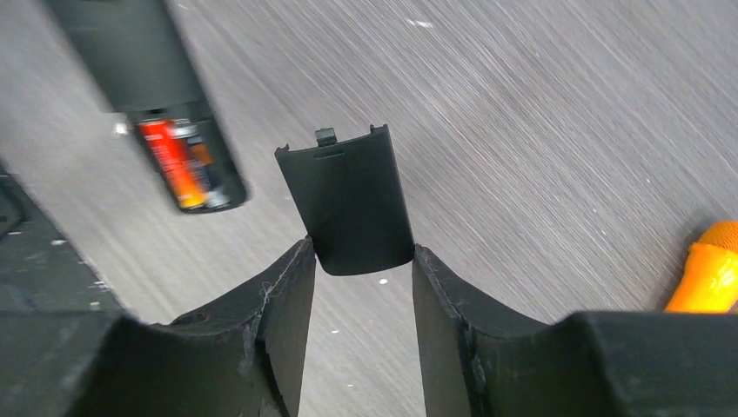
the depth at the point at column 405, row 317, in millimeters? approx. 337 mm
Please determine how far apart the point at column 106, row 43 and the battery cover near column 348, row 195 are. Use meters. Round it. approx. 0.10 m
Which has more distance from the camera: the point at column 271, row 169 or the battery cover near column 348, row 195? the point at column 271, row 169
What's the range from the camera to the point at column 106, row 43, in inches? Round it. approx. 5 in
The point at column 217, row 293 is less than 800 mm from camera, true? yes
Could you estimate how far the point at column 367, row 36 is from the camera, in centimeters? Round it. approx. 35 cm
